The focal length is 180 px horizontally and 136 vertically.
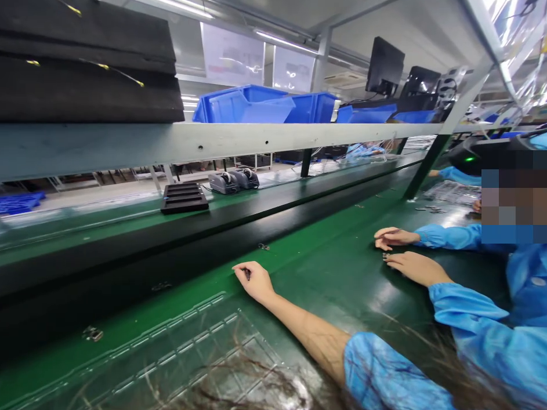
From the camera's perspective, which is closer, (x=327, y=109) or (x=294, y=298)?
(x=294, y=298)

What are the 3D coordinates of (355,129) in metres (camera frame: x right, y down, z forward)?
(0.166, -0.206, 0.406)

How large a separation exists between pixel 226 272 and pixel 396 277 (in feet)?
1.475

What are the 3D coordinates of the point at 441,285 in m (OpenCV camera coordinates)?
(0.354, 0.230, 0.431)

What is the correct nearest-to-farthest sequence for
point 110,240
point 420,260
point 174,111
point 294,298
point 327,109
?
point 174,111 → point 294,298 → point 420,260 → point 110,240 → point 327,109

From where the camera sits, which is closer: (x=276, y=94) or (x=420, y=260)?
(x=420, y=260)

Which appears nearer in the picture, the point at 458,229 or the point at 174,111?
the point at 174,111

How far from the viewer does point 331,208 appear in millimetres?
974

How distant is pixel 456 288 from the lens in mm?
409

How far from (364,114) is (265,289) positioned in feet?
2.208

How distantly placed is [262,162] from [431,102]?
342.8 centimetres

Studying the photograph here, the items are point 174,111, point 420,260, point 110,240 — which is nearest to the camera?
point 174,111

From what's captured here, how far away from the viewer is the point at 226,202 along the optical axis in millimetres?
1046

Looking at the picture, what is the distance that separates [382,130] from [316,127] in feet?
0.874

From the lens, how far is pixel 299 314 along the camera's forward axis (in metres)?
0.345

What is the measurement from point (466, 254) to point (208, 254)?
804mm

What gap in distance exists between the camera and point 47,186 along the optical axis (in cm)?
310.1

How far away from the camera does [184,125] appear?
18.1 centimetres

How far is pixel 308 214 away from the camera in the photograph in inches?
35.60

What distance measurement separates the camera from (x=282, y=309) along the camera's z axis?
354 mm

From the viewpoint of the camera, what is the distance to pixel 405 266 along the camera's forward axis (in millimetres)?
501

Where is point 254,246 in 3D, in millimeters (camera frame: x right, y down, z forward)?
(-66, 189, 619)

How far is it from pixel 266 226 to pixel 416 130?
0.699 m
